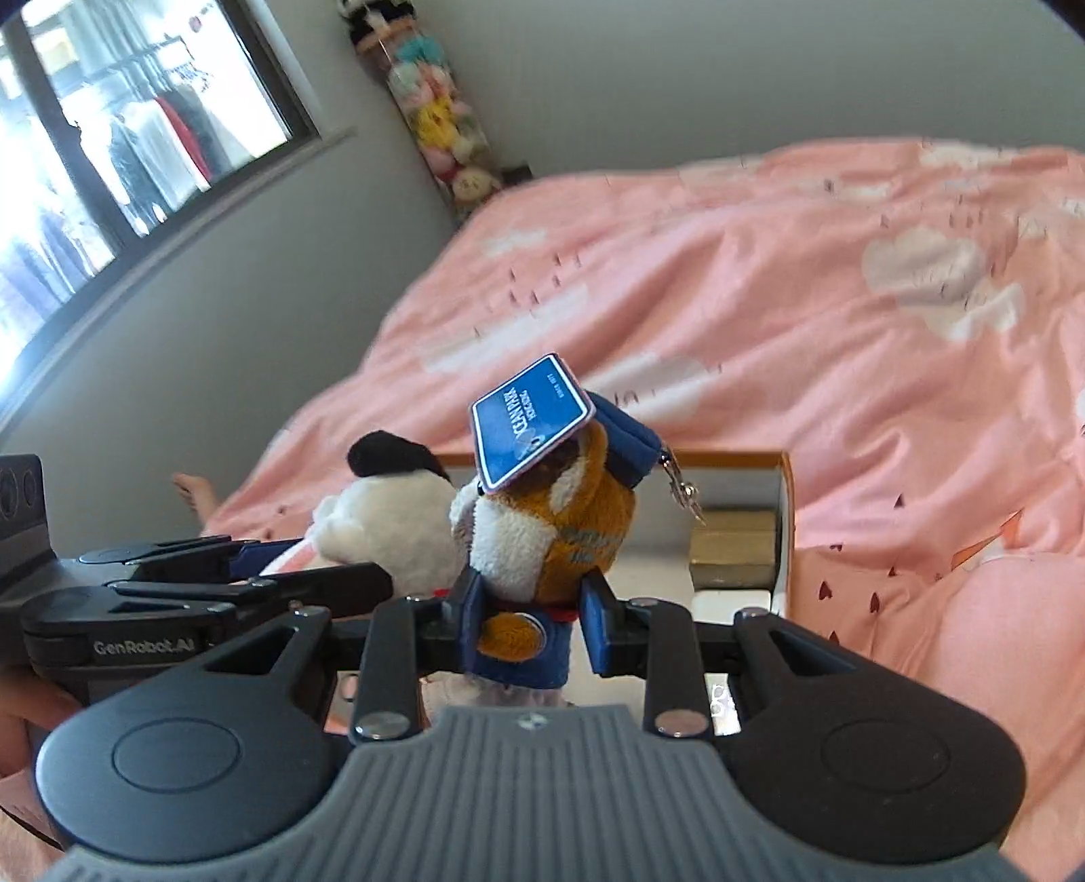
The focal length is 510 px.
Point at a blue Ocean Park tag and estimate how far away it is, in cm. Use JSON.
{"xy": [529, 421], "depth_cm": 12.8}
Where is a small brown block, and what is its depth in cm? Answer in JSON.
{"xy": [733, 553], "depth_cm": 31.3}
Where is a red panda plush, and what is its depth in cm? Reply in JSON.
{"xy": [550, 530], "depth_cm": 12.2}
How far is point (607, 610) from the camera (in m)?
0.101
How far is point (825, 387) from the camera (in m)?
0.363
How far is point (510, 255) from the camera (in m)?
0.812
